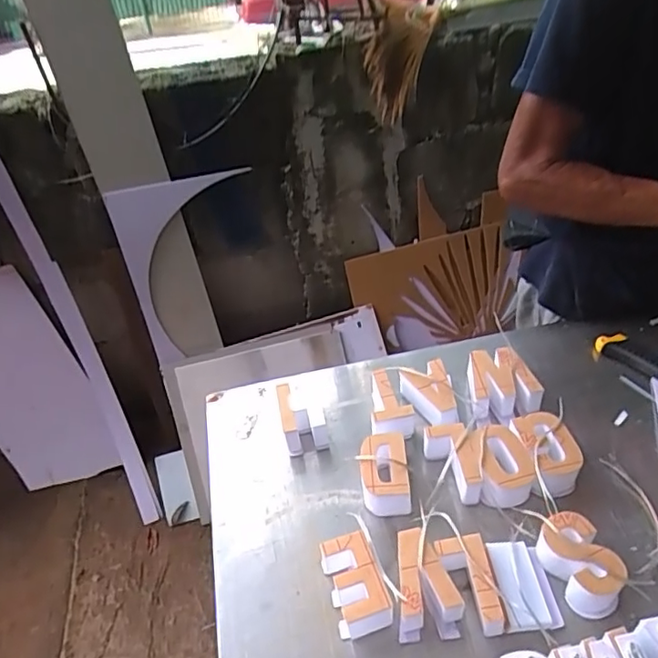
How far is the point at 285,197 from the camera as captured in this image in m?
1.382

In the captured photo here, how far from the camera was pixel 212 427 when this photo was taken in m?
0.791

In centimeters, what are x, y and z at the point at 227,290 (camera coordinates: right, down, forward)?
(-27.5, -10.5, 154.2)

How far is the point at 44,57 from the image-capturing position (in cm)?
118.1

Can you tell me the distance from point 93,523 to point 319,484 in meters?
1.110

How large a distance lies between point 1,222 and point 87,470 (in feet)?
2.496

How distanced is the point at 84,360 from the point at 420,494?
1.180 metres

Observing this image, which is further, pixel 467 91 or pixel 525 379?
pixel 467 91

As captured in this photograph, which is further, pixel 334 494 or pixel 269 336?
pixel 269 336

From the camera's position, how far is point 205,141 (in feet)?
4.085

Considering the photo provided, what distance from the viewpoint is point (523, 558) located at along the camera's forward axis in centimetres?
58.9

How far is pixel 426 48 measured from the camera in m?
1.216

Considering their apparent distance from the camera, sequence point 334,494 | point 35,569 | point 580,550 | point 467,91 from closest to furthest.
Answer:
point 580,550
point 334,494
point 467,91
point 35,569

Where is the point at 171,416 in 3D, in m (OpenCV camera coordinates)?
(-0.421, 0.233, 1.527)

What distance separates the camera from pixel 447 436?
681 mm

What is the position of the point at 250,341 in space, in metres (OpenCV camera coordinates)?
(-0.212, 0.033, 1.537)

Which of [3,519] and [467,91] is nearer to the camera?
[467,91]

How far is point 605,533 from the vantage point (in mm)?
620

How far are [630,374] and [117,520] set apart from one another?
4.384 feet

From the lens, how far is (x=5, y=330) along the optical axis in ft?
4.871

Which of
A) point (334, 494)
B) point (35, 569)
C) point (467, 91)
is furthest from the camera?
point (35, 569)

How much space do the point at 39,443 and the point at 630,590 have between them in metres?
1.573

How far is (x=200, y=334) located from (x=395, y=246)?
579mm
